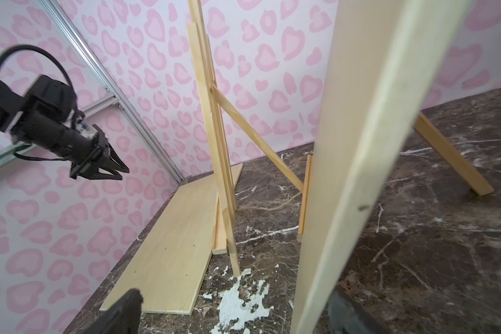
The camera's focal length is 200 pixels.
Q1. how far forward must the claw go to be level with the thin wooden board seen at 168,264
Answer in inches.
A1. Looks like 11.4 in.

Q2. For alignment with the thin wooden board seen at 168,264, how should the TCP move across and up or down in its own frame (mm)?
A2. Move the gripper 154 mm left and 289 mm down.

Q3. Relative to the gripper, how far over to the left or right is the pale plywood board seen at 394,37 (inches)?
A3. Around 1.2 in right.

